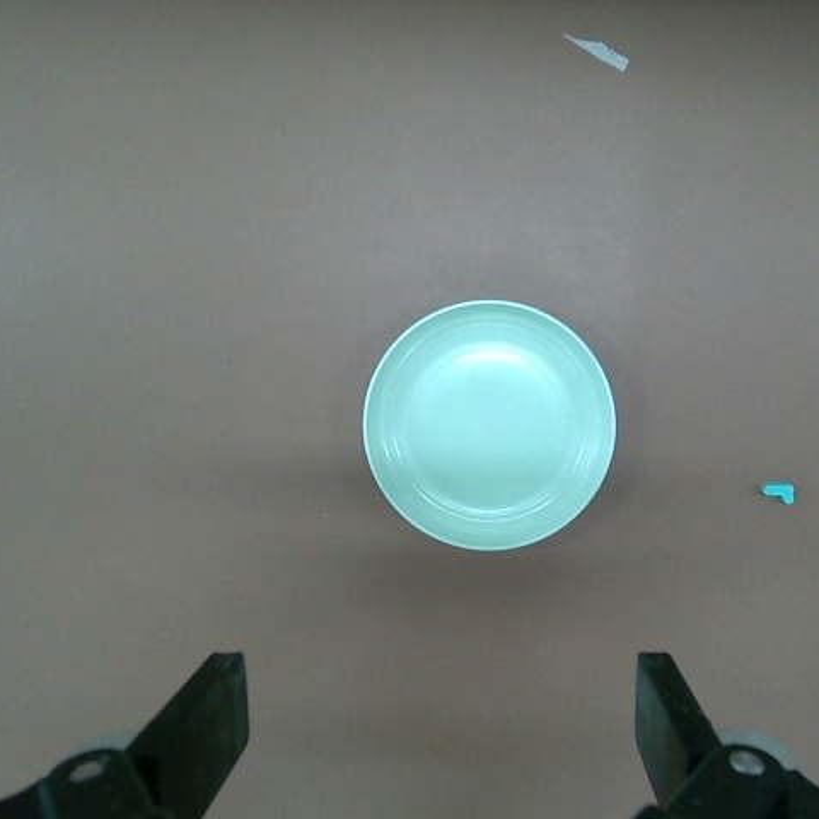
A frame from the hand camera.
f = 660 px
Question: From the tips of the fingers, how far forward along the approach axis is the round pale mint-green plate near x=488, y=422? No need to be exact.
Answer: 378 mm

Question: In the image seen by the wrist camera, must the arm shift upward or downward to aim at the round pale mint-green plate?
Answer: up

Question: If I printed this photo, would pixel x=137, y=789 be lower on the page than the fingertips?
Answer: yes

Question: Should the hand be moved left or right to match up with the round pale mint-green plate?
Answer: right

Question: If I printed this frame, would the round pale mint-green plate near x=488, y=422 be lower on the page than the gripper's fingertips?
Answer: no

